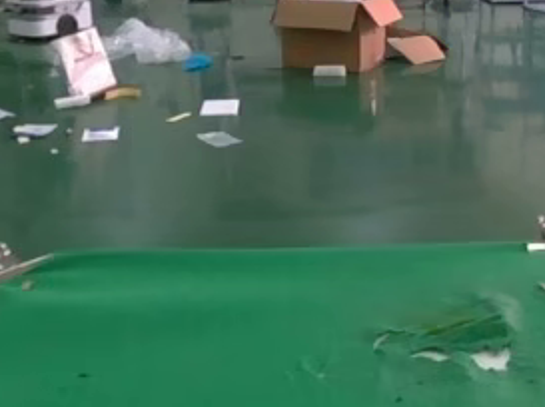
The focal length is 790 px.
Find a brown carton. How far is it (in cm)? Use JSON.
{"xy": [324, 32], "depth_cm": 444.4}
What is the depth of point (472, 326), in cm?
68.2
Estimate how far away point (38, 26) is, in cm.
499.5
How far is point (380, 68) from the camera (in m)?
4.541
